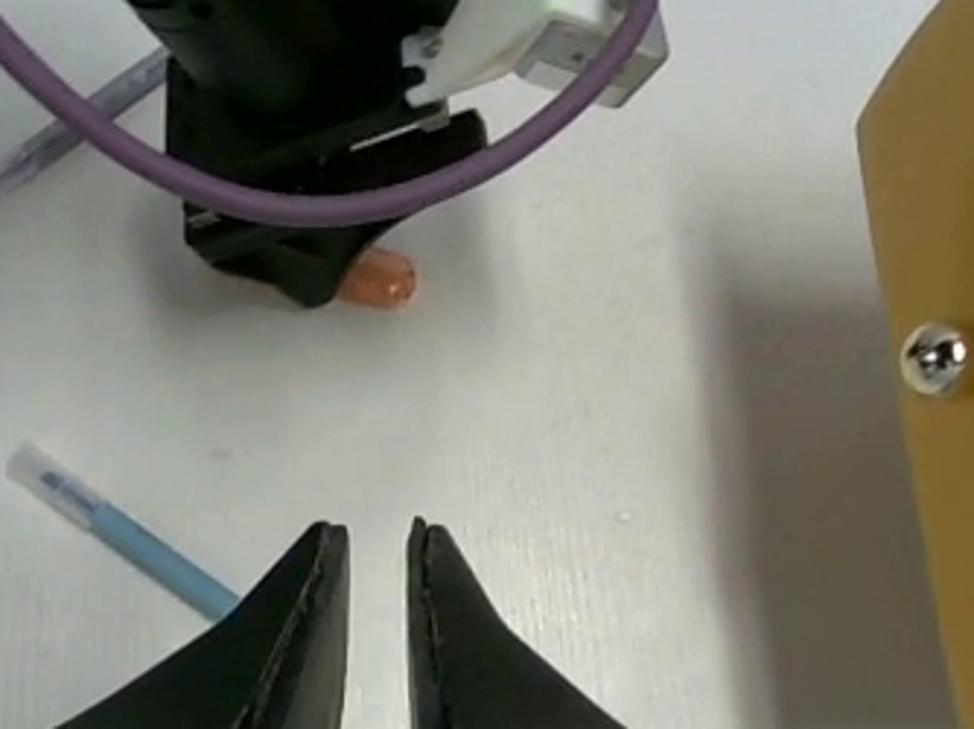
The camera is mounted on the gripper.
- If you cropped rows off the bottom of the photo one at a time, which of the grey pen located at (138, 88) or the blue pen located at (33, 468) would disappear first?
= the blue pen
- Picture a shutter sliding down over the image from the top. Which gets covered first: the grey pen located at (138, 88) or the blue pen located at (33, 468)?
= the grey pen
